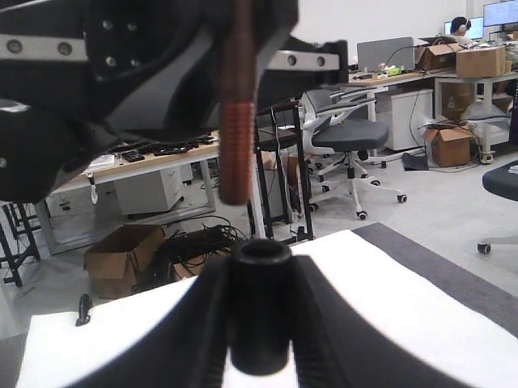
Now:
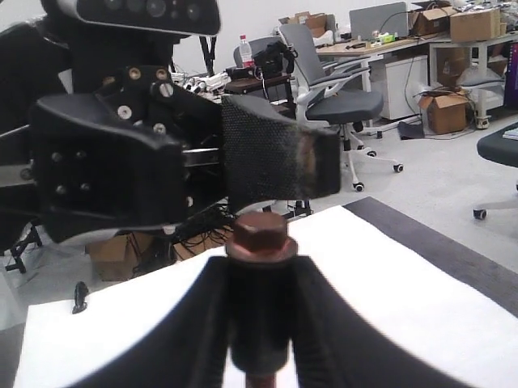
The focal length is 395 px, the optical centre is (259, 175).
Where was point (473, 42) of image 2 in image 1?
[478, 78]
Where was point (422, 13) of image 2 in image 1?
[429, 48]
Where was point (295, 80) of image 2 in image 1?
[303, 107]
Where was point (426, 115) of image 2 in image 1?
[430, 148]
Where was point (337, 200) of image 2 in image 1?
[342, 226]
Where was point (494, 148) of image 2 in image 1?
[500, 182]
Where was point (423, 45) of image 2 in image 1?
[429, 79]
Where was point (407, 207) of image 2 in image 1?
[411, 238]
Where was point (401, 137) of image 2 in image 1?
[405, 168]
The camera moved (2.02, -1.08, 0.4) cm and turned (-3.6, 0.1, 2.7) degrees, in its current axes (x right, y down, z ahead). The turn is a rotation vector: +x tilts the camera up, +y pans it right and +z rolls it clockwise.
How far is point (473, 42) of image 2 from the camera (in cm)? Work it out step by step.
Match in image 1: (478, 78)
Lens distortion: small
Without the rotation = (478, 78) rotated by (3.6, -0.1, -2.7) degrees = (476, 41)
Disparity in x = 476 - 473 = 3 px, too small to triangulate
Estimated depth: about 302.7 cm
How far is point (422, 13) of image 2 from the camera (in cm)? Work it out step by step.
Match in image 1: (429, 48)
Lens distortion: small
Without the rotation = (429, 48) rotated by (3.6, -0.1, -2.7) degrees = (425, 12)
Disparity in x = 425 - 422 = 3 px, too small to triangulate
Estimated depth: about 338.9 cm
